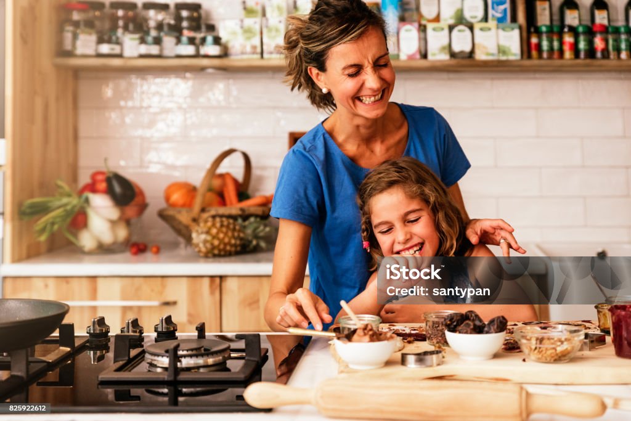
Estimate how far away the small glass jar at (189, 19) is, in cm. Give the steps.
Edge pixels: (188, 2), (188, 35)
Physical size ≈ 15.7 cm
Size in the image = 35 - 2 = 33 px
Focal length ≈ 640 px
Distance = focal length × physical size / size in the image = 640 × 15.7 / 33 = 304.5 cm
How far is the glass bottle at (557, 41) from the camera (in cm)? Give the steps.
Edge pixels: (556, 24), (557, 59)
Physical size ≈ 15.8 cm
Size in the image = √((557 - 556)² + (59 - 24)²) = 35 px
Distance = focal length × physical size / size in the image = 640 × 15.8 / 35 = 288.9 cm
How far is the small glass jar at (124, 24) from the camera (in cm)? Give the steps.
Edge pixels: (121, 1), (121, 42)
Physical size ≈ 19.5 cm
Size in the image = 42 - 1 = 41 px
Distance = focal length × physical size / size in the image = 640 × 19.5 / 41 = 304.4 cm
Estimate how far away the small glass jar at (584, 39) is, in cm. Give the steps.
Edge pixels: (583, 24), (585, 59)
Physical size ≈ 15.9 cm
Size in the image = √((585 - 583)² + (59 - 24)²) = 35 px
Distance = focal length × physical size / size in the image = 640 × 15.9 / 35 = 290.7 cm
